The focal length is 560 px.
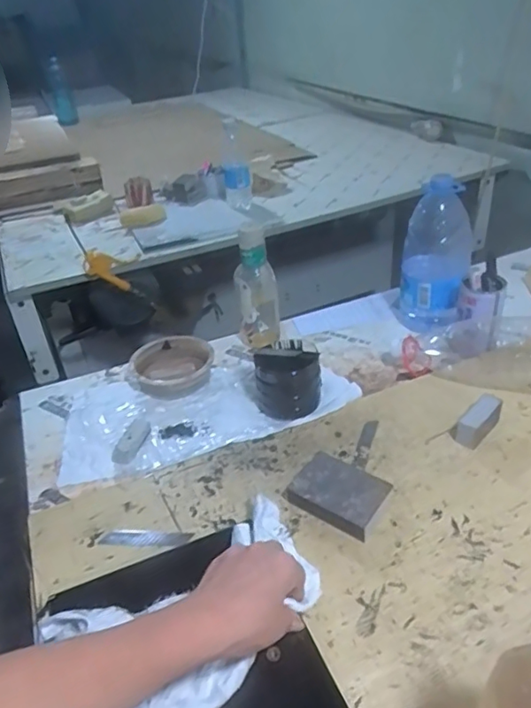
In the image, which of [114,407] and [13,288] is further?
[13,288]

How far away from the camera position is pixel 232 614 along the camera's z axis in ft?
1.375

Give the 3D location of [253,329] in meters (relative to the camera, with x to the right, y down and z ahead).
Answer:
(-0.020, -0.041, 0.934)

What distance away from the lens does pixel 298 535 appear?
2.000 ft

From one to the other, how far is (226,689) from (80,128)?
2503mm

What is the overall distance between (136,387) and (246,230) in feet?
0.982

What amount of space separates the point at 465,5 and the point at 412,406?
144.3cm

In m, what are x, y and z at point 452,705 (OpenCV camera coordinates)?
(0.155, 0.291, 0.459)

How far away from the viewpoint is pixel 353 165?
176.1 cm

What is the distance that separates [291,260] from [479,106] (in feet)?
2.467

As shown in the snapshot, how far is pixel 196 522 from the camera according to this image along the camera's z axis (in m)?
0.632

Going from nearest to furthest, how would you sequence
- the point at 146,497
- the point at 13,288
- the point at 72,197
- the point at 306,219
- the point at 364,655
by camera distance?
the point at 364,655 < the point at 146,497 < the point at 13,288 < the point at 306,219 < the point at 72,197

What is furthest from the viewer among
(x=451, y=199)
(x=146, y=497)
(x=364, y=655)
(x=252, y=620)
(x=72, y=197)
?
(x=72, y=197)

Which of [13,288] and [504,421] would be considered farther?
[13,288]

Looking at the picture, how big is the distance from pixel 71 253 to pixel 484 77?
1.256 meters

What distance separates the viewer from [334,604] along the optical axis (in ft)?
1.766

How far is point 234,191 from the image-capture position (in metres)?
1.429

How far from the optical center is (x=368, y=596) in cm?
54.3

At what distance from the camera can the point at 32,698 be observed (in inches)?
12.47

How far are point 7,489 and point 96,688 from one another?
199.6 cm

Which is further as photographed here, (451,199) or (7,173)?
(7,173)

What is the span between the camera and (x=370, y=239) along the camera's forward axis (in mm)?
1971

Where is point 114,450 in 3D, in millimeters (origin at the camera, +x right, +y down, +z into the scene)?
(-205, 131, 754)
